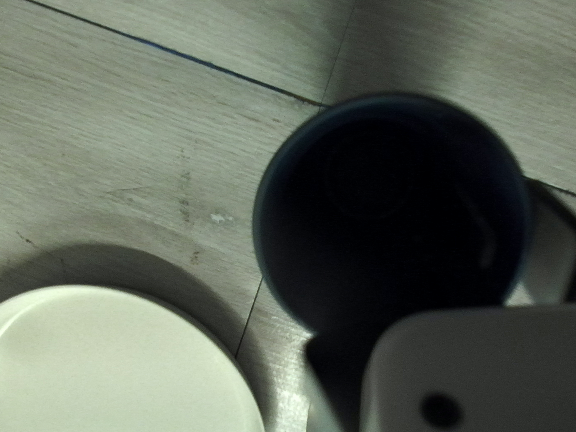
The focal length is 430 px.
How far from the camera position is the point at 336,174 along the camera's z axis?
248 mm

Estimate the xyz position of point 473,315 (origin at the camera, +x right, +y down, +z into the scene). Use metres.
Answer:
(0.036, 0.019, 0.082)

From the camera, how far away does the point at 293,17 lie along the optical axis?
0.883 feet

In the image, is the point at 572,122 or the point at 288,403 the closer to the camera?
the point at 288,403

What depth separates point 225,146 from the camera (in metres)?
0.294

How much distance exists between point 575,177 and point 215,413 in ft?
1.007

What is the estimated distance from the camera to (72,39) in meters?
0.292

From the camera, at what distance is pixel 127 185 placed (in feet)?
1.017

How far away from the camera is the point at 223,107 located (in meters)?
0.288

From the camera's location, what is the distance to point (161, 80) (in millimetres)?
290

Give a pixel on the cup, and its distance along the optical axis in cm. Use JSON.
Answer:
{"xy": [390, 209], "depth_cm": 25.0}

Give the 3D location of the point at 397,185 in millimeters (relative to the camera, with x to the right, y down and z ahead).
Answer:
(63, -18, 245)

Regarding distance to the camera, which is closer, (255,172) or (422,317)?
(422,317)

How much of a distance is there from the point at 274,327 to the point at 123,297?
0.350ft

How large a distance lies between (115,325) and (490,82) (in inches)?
12.24

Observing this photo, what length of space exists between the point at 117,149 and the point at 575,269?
0.912 ft

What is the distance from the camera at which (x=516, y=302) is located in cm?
28.8

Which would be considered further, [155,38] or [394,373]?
[155,38]
